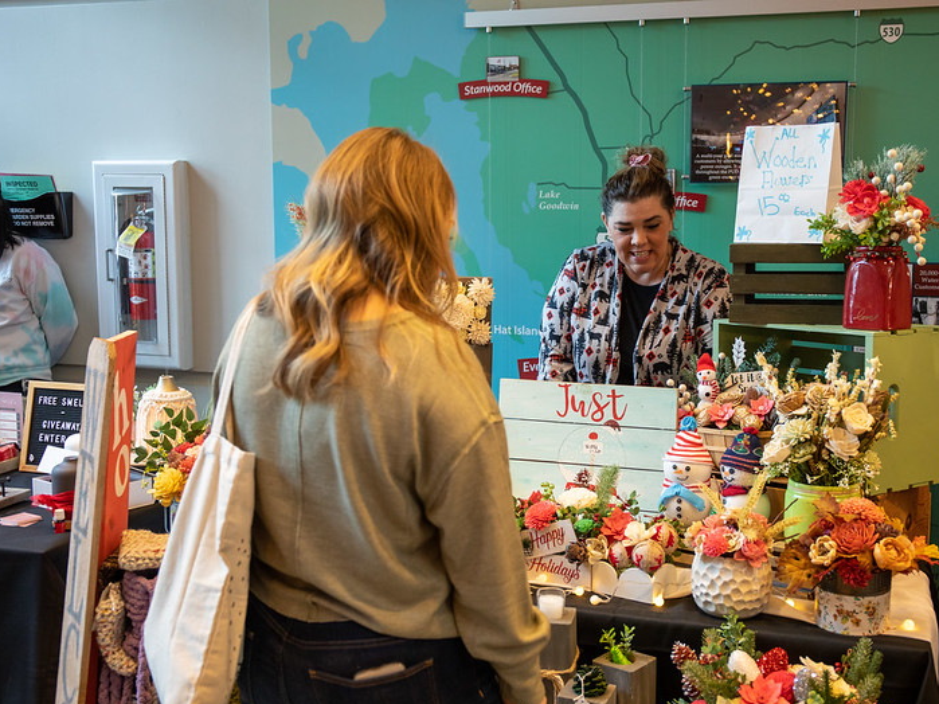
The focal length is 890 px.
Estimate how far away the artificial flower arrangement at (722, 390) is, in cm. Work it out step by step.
Edges: (670, 384), (762, 384)
Actual span ≈ 21.2 cm
Apparent span = 762 - 670 = 92 px
Distance = focal length * actual span / apparent span = 890 * 21.2 / 92 = 205.1 cm
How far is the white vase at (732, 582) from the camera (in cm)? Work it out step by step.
Edges: (690, 585), (772, 585)
Actual span ≈ 15.2 cm
Apparent span = 772 - 690 = 82 px
Distance = focal length * actual span / apparent span = 890 * 15.2 / 82 = 165.0 cm
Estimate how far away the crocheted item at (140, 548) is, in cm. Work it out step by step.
Edges: (118, 549), (165, 549)
Actual span ≈ 9.9 cm
Apparent span = 165 - 118 = 47 px
Distance = focal length * actual span / apparent span = 890 * 9.9 / 47 = 187.5 cm
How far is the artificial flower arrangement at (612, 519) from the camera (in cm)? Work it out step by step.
Edges: (514, 508), (682, 527)
Actual span ≈ 35.1 cm
Apparent span = sqrt((682 - 514)^2 + (527 - 508)^2) = 169 px
Distance = focal length * actual span / apparent span = 890 * 35.1 / 169 = 184.8 cm
